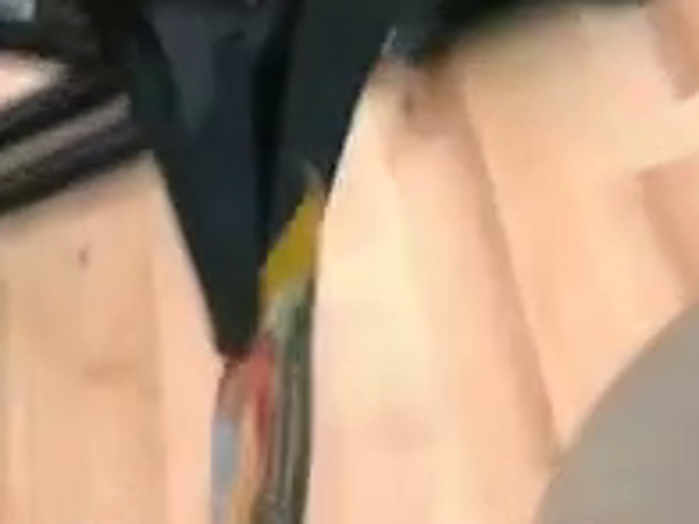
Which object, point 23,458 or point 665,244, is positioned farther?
point 23,458

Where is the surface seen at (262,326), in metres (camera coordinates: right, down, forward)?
(-0.014, 0.010, 0.184)

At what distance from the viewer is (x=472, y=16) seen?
645 millimetres

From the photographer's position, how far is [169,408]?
576mm

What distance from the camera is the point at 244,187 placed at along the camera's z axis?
18.6 cm

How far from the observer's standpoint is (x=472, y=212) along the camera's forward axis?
575 mm

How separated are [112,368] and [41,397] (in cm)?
4.5

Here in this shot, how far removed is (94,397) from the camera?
59.8cm

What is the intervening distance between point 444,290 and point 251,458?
38.6 centimetres

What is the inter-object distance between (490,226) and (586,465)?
0.439 feet

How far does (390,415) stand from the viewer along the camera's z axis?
0.528 metres

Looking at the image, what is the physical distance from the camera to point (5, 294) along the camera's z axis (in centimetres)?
66.3

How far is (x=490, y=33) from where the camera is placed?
2.079 ft

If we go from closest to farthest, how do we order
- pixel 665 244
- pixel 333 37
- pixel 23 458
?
pixel 333 37
pixel 665 244
pixel 23 458

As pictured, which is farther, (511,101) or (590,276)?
(511,101)

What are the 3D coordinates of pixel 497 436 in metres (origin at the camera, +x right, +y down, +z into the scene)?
(0.063, 0.076, 0.504)

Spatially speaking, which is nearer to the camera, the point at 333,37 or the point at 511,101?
the point at 333,37

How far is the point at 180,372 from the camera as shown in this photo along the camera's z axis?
1.922 feet

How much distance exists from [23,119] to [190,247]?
0.553 metres

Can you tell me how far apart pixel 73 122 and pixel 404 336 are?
0.273 metres

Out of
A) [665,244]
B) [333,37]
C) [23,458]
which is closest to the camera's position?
[333,37]

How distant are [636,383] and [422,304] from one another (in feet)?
0.356

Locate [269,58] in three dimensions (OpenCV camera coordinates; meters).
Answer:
(-0.014, -0.033, 0.197)
